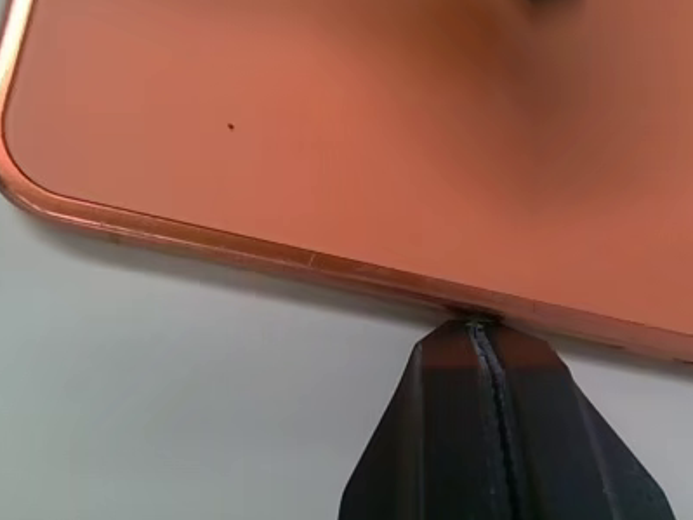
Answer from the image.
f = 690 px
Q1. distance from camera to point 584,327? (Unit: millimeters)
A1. 94 millimeters

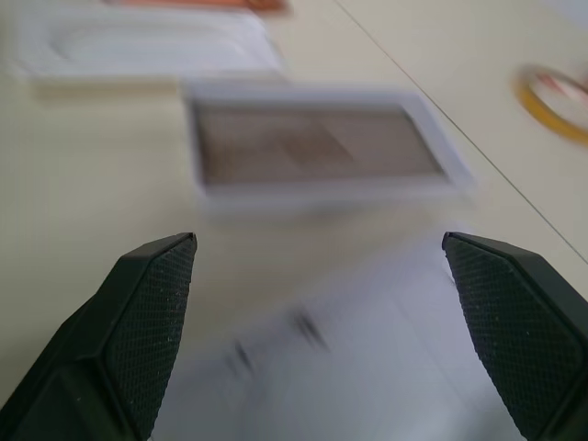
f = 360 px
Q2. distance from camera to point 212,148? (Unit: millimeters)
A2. 211 millimeters

